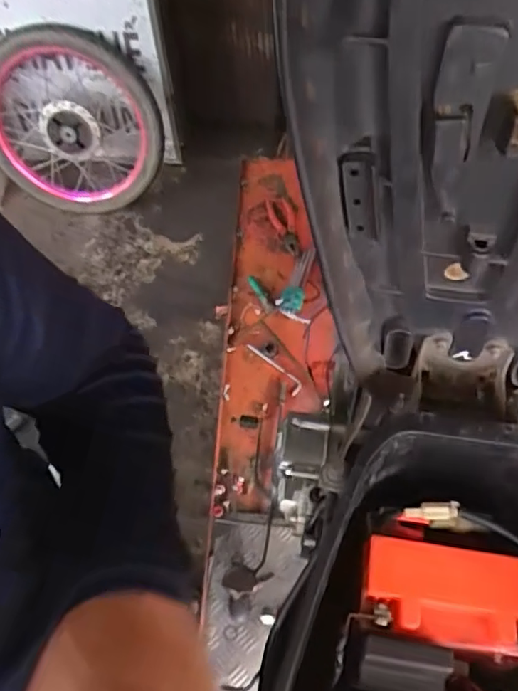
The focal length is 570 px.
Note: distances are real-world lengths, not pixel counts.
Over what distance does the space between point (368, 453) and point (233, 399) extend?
0.78 metres

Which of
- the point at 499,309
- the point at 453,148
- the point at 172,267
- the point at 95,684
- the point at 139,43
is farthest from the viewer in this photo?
the point at 172,267

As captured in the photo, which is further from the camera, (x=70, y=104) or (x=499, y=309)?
(x=70, y=104)

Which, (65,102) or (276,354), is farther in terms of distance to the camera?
(65,102)

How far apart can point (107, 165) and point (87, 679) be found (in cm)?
176.6

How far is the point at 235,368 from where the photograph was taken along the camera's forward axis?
46.87 inches

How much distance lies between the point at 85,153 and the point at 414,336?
1549 mm

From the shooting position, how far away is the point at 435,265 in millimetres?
383

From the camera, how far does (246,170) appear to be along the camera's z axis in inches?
56.67

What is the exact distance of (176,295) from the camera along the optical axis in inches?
69.38

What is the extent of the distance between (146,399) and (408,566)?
21.0 cm

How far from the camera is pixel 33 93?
167.3cm

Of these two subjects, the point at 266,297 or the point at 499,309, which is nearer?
the point at 499,309

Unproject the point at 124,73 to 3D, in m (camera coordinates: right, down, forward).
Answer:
(-0.363, -0.733, 1.575)

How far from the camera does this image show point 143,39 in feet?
5.04

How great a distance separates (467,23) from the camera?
10.46 inches

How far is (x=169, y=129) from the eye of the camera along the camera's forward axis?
1.78m

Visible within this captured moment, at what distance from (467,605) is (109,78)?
5.330 feet

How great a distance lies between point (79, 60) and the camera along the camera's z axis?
1.59 m

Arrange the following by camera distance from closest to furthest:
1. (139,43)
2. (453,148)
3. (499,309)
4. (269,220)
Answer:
(453,148), (499,309), (269,220), (139,43)

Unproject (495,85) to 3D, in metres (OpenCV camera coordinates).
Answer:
(0.118, -0.129, 0.284)

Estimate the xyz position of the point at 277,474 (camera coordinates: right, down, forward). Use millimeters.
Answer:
(23, 163, 709)

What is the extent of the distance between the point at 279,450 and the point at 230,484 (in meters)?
0.35
